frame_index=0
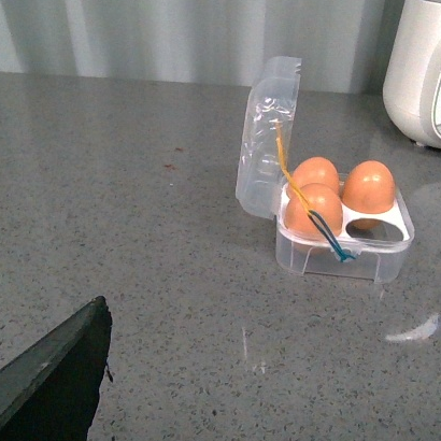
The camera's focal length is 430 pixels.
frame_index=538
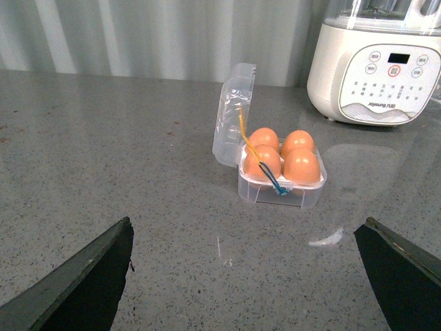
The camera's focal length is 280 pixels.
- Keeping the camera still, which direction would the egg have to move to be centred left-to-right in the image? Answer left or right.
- Left
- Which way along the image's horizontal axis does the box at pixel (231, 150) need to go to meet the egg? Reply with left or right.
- Right
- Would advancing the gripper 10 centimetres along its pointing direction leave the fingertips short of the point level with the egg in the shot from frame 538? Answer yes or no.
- Yes
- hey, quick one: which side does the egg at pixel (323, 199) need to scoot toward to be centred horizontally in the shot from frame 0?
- Left
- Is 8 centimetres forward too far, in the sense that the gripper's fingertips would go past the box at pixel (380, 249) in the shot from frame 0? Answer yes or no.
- No
